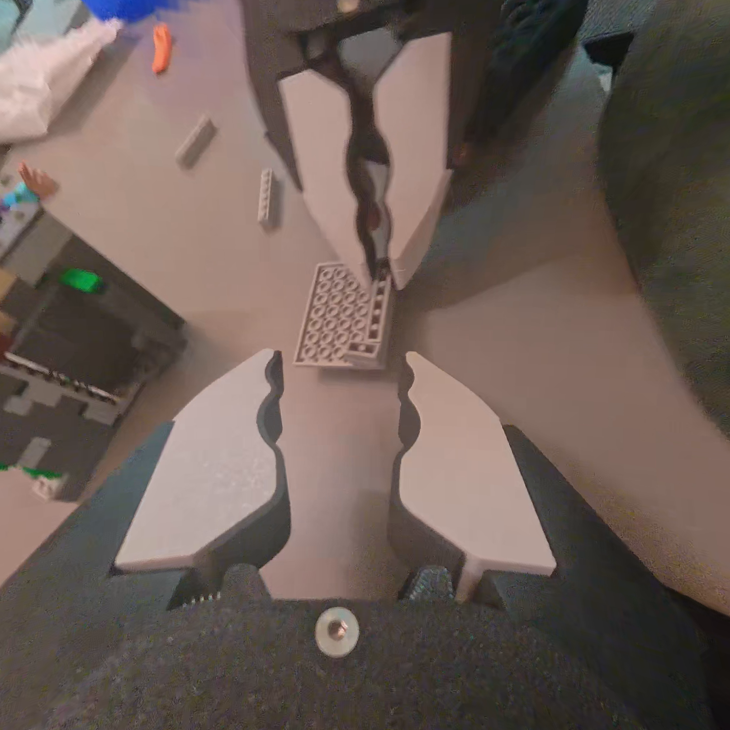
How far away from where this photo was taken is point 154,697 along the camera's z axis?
3.9 centimetres

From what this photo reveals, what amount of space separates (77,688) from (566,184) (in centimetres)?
26.3

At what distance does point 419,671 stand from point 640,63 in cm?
25.1

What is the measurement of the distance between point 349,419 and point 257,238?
15.2cm

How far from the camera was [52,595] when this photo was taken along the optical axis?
51 millimetres

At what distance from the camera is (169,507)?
6.6 centimetres

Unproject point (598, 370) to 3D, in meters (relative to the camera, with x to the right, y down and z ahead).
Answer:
(0.102, 0.003, 0.167)

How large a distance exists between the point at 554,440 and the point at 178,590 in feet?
0.498

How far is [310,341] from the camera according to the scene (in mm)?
192

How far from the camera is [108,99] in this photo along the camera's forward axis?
15.95 inches

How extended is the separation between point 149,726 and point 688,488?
17.8 centimetres

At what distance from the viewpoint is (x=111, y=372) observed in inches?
8.24

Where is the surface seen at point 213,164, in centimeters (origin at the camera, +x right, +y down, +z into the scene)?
(-12.7, -16.6, 30.4)

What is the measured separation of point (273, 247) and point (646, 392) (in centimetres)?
22.0

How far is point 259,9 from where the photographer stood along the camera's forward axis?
0.139 meters

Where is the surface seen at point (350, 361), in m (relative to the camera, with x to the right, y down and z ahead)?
(-0.008, -0.001, 0.178)

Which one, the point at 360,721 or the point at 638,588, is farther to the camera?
the point at 638,588

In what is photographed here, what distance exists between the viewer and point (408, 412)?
10.0 cm

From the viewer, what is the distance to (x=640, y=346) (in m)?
0.167
